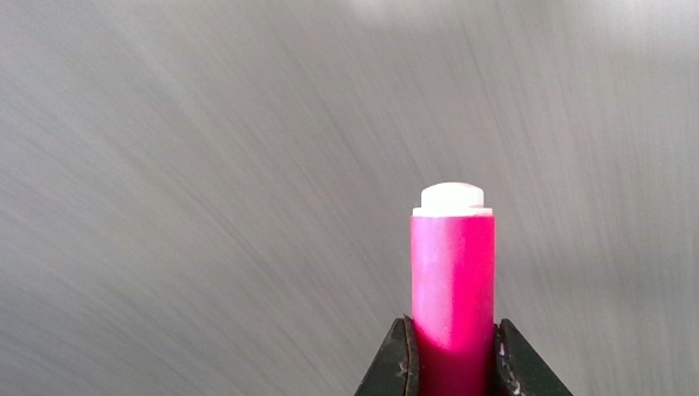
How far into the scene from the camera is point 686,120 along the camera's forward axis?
22.4 centimetres

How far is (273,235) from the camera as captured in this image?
25.4 centimetres

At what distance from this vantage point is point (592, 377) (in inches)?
8.28

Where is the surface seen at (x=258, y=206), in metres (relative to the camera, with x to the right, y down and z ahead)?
(-0.050, 0.005, 0.257)

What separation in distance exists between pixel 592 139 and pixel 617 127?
0.048 feet

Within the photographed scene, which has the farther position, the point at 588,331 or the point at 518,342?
the point at 588,331

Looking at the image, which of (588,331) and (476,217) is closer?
(476,217)

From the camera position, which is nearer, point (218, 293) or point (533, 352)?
point (533, 352)

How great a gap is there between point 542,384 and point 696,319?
0.215 m

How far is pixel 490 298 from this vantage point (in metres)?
0.088

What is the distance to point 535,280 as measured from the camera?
0.238m

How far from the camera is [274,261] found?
25.2 centimetres

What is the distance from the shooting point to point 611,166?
0.234 metres

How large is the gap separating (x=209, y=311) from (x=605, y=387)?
21.1 cm

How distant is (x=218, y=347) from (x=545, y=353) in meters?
0.173

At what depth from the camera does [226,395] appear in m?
0.233

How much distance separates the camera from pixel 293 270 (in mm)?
250

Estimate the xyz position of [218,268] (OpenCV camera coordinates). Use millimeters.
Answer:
(-71, 39, 254)

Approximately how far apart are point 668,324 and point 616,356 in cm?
3.6

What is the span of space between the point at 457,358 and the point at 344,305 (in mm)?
163

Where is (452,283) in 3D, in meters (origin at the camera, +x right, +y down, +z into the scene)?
(0.020, 0.017, 0.085)
